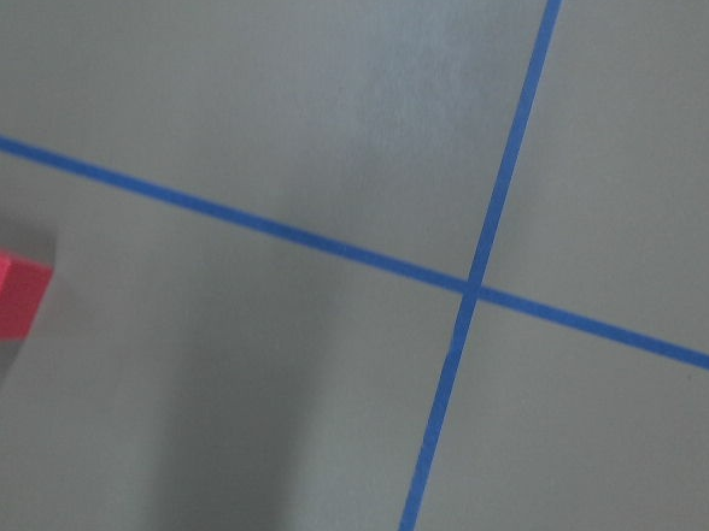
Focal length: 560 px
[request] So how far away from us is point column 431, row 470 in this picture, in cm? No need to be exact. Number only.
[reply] 38
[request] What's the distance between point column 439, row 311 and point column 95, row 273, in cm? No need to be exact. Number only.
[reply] 24
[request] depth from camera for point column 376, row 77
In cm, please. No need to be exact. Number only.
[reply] 40
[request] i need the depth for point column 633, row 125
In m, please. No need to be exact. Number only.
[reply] 0.40
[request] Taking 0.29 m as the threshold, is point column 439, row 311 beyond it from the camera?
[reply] yes
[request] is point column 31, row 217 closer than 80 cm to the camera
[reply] yes
